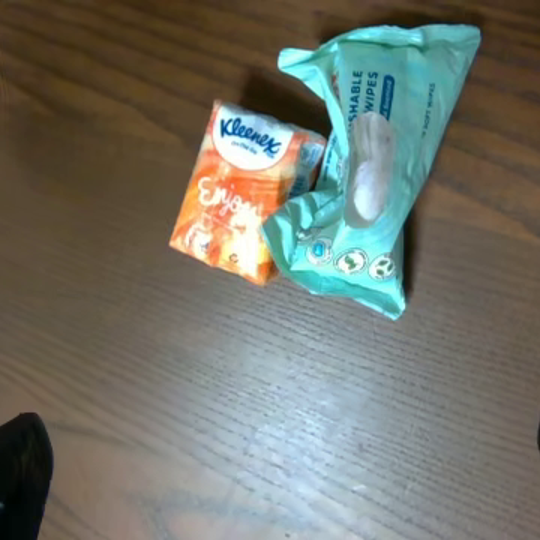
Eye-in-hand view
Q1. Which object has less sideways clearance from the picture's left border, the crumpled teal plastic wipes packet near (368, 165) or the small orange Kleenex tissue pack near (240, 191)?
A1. the small orange Kleenex tissue pack

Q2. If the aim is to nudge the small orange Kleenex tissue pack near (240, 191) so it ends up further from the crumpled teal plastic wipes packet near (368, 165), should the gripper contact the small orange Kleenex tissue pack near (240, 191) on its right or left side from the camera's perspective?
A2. right

